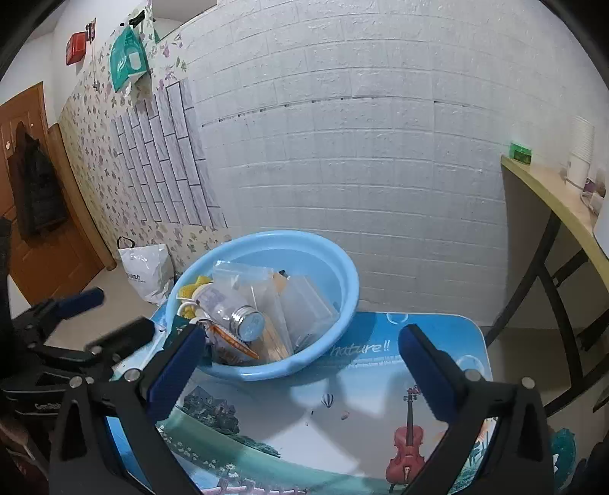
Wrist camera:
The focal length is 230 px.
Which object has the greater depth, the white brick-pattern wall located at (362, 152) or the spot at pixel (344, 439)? The white brick-pattern wall located at (362, 152).
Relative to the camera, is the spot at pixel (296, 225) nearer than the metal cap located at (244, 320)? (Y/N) N.
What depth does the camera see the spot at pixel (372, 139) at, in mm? 501 millimeters.
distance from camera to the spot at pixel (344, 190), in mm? 616 millimeters.
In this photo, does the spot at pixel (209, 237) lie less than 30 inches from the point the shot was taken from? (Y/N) N.
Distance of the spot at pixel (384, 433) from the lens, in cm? 19.3 centimeters.
